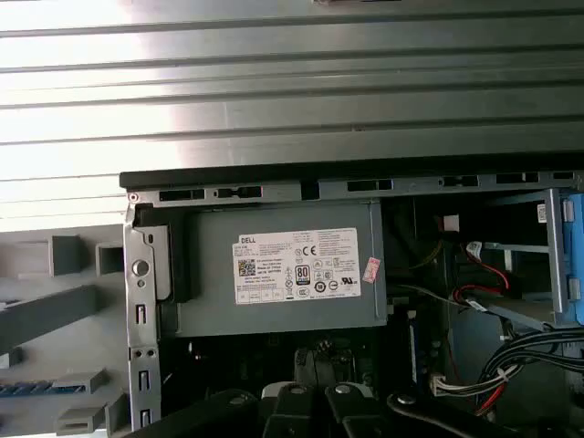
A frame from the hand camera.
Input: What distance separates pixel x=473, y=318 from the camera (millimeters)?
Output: It's roughly 369 mm from the lens.
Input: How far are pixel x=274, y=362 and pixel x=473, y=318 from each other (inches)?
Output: Estimated: 8.2 in.
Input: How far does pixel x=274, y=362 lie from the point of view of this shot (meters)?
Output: It's roughly 0.357 m from the lens.
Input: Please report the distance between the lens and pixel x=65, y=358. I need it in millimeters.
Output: 366 mm.
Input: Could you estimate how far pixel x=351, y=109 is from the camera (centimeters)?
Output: It's 38.6 cm away.
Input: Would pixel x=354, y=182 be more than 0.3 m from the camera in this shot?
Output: Nope
